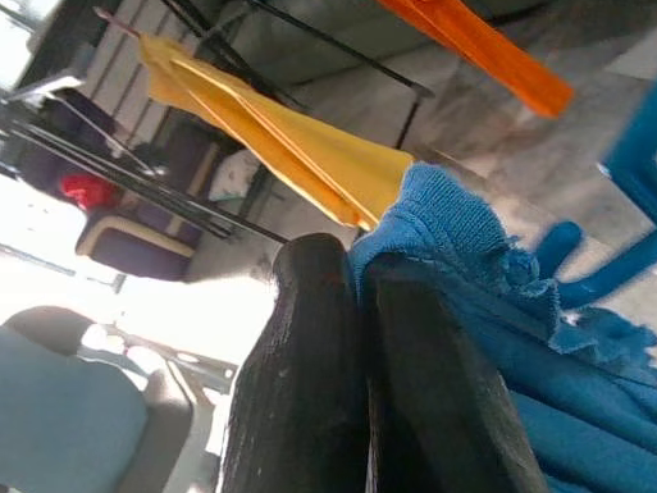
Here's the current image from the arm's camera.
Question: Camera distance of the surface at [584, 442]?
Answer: Depth: 4 inches.

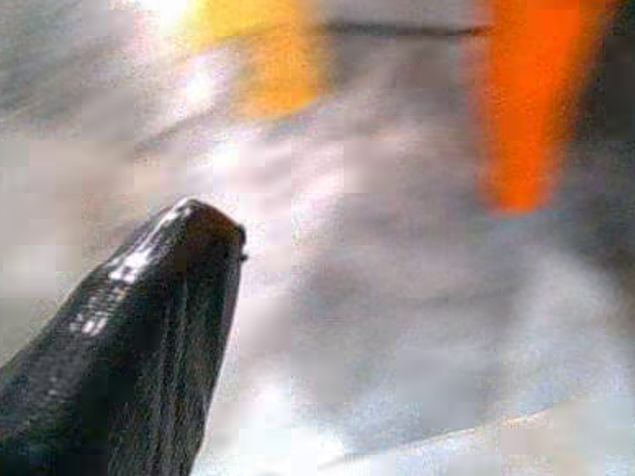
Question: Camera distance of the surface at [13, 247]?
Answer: Depth: 37 inches.

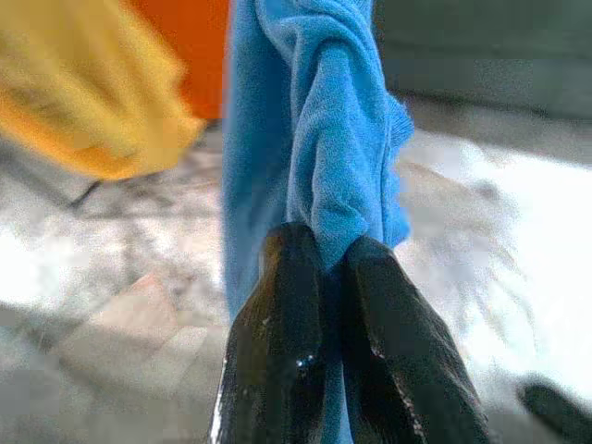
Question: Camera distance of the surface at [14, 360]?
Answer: Depth: 36 inches.

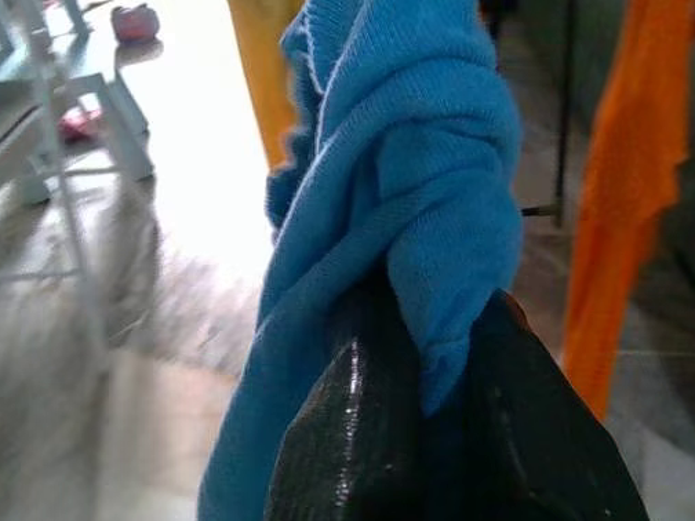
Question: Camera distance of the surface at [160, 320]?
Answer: Depth: 42 inches.

